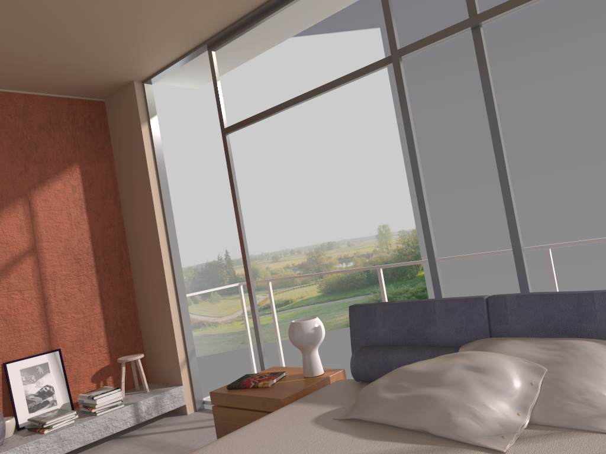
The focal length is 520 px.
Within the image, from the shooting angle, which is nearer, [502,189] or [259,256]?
[502,189]

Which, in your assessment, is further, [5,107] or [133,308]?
[133,308]

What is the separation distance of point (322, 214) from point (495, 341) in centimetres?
2011

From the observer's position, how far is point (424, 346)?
2621 millimetres

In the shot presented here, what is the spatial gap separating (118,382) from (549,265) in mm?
3906

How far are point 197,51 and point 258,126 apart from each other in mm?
17999

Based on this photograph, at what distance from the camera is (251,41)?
451 cm

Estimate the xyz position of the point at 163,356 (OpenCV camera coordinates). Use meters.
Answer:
(-1.33, 1.23, 5.01)

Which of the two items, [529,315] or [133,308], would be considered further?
[133,308]

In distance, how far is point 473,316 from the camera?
2.55 metres

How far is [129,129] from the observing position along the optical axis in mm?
5063

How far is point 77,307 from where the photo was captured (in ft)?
15.8

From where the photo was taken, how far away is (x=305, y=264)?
2213cm

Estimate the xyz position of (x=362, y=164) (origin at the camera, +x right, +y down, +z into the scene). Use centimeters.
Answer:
(258, -271, 2276)

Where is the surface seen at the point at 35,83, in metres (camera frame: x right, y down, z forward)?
(-2.35, -1.26, 4.60)

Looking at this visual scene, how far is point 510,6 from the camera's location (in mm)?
2720

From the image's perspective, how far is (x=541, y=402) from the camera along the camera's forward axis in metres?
1.90

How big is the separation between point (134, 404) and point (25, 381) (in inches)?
35.7

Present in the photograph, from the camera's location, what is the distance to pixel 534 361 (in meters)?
2.06

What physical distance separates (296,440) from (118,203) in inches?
149

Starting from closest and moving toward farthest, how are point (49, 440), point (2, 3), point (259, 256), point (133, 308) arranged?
point (2, 3) < point (49, 440) < point (133, 308) < point (259, 256)

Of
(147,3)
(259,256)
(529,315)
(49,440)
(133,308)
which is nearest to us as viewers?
(529,315)

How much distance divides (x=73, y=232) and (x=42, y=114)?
1.12m
